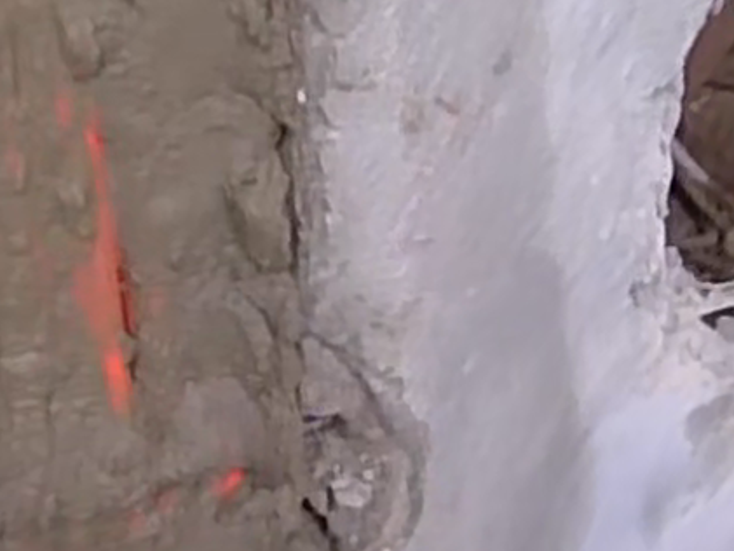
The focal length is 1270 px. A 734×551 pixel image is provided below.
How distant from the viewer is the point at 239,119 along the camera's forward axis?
57.1 centimetres

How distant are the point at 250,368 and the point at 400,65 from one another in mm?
178

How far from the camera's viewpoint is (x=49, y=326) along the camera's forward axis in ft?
1.96

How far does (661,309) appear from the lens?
2.445ft

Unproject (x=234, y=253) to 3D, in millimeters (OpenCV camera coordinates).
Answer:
(-60, -9, 613)

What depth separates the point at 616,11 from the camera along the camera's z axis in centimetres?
59.0

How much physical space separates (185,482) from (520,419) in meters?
0.18

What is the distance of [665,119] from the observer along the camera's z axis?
25.14 inches

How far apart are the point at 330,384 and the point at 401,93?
0.17 m

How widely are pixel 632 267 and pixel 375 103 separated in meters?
0.19

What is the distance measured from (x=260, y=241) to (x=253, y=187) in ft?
0.09

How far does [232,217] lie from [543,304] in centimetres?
17.1

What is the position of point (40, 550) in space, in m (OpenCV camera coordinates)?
(-0.165, 0.141, 0.667)

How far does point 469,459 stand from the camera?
2.301 ft

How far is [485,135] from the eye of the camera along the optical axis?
0.59 metres

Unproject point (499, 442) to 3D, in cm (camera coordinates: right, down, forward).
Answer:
(7.4, 9.3, 70.5)

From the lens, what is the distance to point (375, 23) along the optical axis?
0.55 meters

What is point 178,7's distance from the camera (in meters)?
0.53
